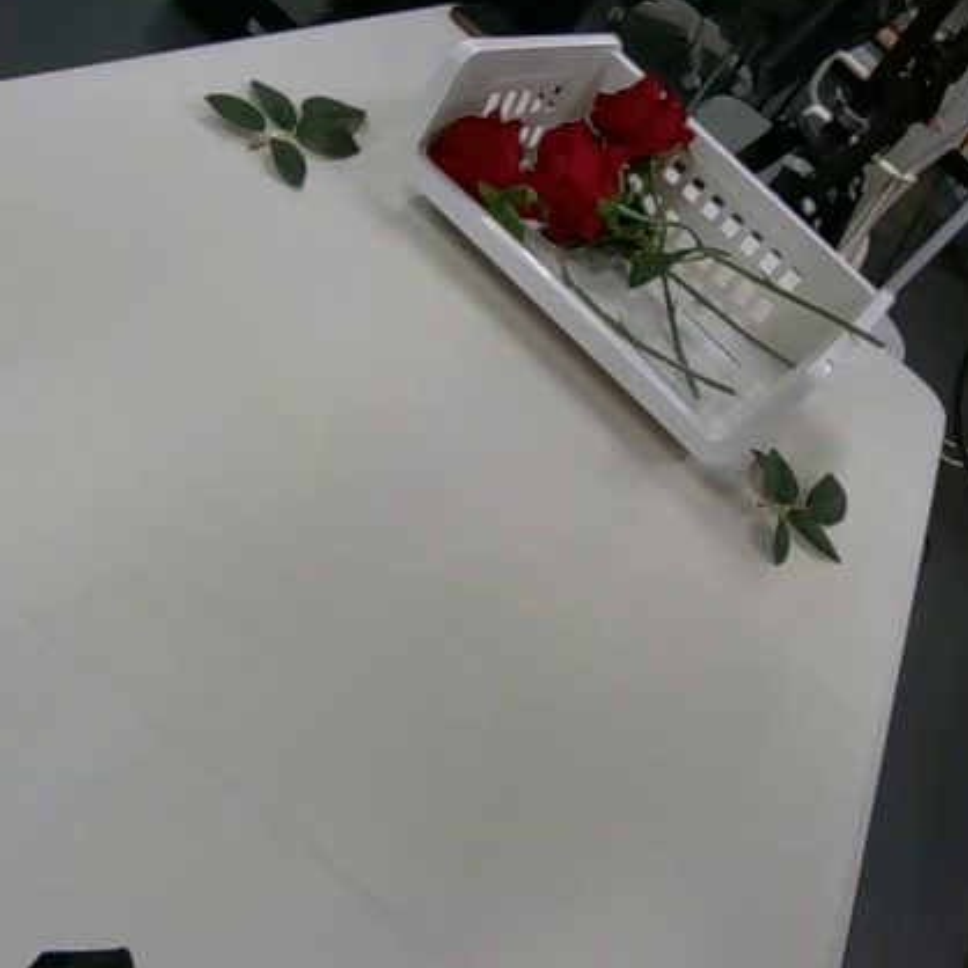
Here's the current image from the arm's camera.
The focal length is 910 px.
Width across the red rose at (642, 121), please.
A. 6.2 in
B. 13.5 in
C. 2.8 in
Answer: C
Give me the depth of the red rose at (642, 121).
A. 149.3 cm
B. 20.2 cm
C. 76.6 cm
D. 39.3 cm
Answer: C
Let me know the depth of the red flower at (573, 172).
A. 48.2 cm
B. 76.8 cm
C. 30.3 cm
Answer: B
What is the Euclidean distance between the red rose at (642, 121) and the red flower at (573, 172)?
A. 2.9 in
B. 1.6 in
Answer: A
